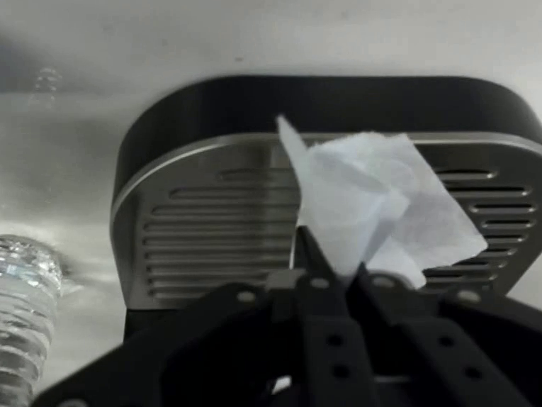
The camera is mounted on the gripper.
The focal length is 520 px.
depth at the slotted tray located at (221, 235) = 22.8 centimetres
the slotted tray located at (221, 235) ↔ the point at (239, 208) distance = 2.0 centimetres
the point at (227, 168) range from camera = 19.7 centimetres
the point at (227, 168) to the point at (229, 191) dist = 1.3 centimetres
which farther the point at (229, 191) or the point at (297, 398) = the point at (229, 191)
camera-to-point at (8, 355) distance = 23.7 centimetres
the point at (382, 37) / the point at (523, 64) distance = 6.1 centimetres
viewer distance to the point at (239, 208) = 21.5 centimetres
